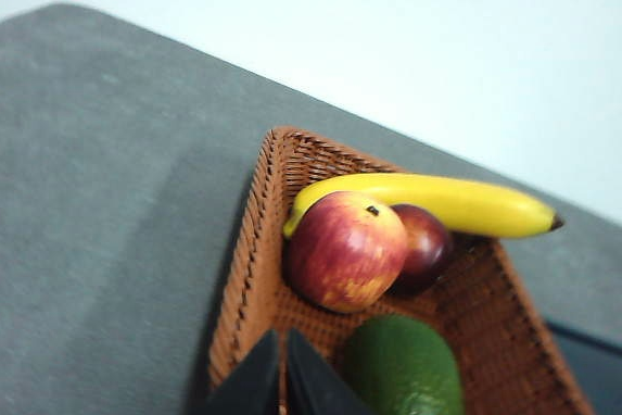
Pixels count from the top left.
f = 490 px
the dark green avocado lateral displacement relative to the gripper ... right 0.05 m
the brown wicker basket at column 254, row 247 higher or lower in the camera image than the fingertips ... higher
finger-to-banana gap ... 0.29 m
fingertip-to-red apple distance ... 0.17 m
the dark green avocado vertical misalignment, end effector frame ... down 0.07 m
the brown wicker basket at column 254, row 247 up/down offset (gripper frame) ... down 0.03 m
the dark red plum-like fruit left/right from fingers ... right 0.10 m
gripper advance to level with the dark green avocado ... 0.08 m
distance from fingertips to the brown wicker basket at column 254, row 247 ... 0.13 m
